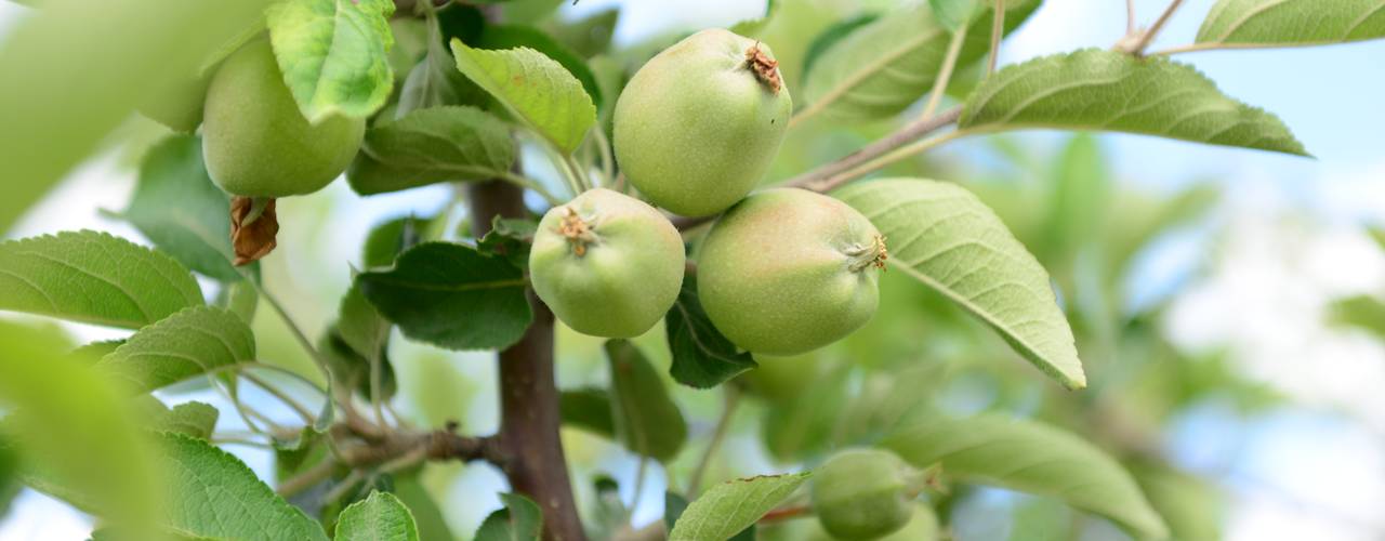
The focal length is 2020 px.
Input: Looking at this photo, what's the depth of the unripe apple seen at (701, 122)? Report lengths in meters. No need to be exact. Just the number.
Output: 0.40
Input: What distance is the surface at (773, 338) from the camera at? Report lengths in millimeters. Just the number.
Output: 411
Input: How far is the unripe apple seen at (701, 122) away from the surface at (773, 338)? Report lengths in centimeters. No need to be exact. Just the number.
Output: 5
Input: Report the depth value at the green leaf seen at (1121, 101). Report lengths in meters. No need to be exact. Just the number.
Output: 0.45
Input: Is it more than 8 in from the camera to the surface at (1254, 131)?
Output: yes
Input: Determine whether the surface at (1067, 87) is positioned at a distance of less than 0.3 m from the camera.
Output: no
